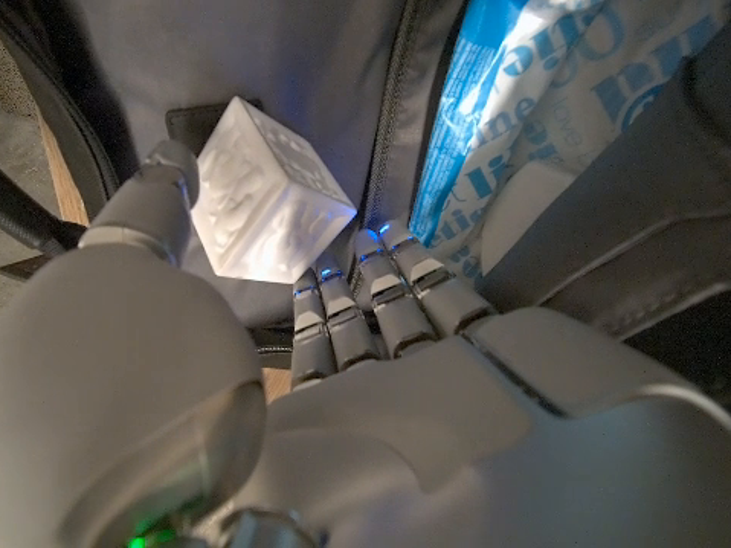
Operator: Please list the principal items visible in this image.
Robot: Robotic hand, pale cube, printed package, grey bag
Operator: Of the point at (269, 212) and the blue package at (505, 138), which sits deeper in the scene?
Robot: The blue package
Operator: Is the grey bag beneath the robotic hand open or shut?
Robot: The bag appears to be open, with items visible inside it.
Operator: From the blue package at (505, 138), how far is the point at (269, 212)? Answer in metres.
Robot: Roughly 0.114 meters
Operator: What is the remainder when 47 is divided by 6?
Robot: Five
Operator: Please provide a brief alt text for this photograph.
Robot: Robotic hand beside a white embossed cube
Operator: Less than 0.3 meters between the lens and pixel (189, 64)?
Robot: Yes
